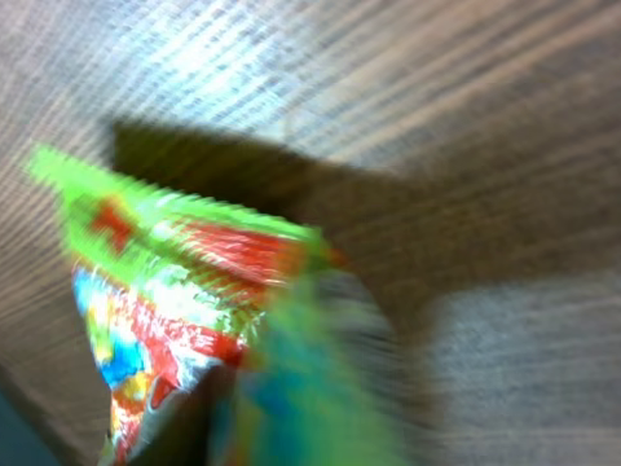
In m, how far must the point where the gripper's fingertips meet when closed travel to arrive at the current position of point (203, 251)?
0.04

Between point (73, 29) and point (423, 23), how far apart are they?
3.36 inches

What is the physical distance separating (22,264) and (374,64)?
0.527ft

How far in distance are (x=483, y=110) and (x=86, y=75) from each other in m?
0.10

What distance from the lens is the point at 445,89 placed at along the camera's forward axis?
7.9 cm

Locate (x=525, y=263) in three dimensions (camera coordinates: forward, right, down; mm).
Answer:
(89, 44, 6)

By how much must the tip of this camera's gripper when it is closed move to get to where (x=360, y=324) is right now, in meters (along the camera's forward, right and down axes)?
(0.011, 0.021, -0.012)

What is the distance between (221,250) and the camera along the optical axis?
97mm

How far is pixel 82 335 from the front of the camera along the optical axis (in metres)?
0.17

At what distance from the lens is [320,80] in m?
0.09

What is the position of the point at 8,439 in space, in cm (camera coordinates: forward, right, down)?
(23.4, -18.1, 12.4)

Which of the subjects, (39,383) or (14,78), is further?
(39,383)

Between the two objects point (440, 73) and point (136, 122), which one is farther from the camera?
point (136, 122)

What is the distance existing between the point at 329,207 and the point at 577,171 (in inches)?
1.89

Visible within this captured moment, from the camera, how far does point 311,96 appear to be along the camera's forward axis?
0.09 meters

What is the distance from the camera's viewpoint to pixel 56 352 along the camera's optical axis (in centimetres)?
18.9

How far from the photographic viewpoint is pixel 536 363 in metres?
0.10

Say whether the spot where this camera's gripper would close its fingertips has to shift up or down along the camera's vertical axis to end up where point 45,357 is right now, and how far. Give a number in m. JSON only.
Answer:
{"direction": "down", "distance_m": 0.027}

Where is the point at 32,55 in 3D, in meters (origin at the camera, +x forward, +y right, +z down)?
(0.109, -0.077, -0.050)

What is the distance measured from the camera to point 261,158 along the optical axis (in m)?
0.10

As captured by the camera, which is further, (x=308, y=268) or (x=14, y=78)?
(x=14, y=78)

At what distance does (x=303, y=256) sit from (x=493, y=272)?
0.133ft

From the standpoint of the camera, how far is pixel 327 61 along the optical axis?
8.4 cm

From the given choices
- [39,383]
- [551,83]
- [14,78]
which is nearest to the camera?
[551,83]

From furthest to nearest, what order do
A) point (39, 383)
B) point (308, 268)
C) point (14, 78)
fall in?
point (39, 383) → point (14, 78) → point (308, 268)

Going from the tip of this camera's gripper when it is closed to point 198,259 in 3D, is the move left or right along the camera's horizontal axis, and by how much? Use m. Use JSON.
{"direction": "left", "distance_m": 0.018}
